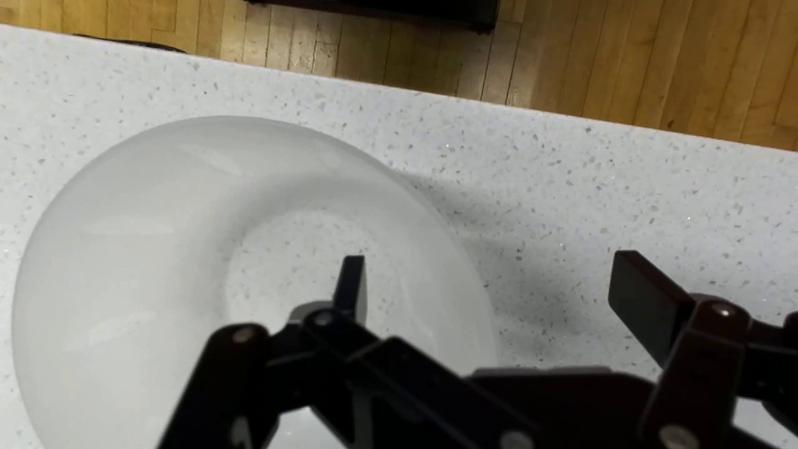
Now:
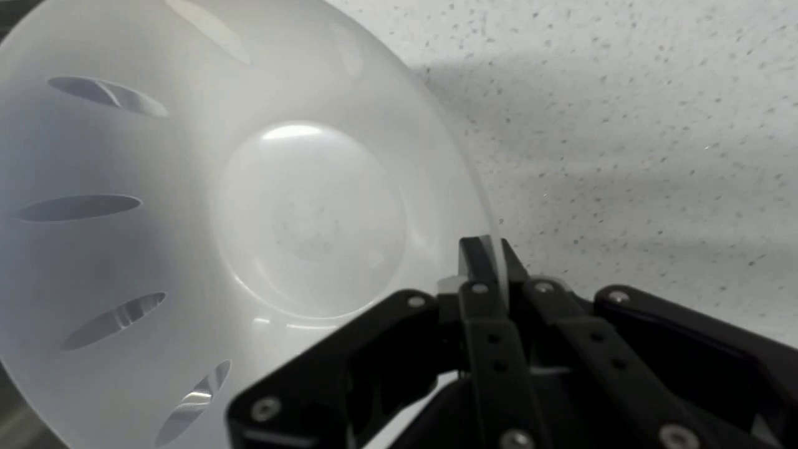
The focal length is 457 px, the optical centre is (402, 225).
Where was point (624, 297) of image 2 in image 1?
on the gripper
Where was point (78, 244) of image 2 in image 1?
out of view
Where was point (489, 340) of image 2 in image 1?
on the gripper
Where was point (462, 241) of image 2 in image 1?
moved
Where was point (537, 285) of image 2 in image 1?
on the gripper
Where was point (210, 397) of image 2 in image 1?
out of view
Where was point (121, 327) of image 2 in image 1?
out of view
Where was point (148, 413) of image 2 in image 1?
out of view
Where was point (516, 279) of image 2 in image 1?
on the gripper
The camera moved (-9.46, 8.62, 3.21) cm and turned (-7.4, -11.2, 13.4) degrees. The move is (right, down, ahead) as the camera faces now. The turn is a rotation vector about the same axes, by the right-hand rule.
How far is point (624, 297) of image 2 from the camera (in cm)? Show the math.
Same point in image 1: it moves with the camera, so can't triangulate
Depth ≈ 12.0 cm
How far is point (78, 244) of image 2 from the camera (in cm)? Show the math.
Same point in image 1: out of view, so can't triangulate
Depth ≈ 18.4 cm
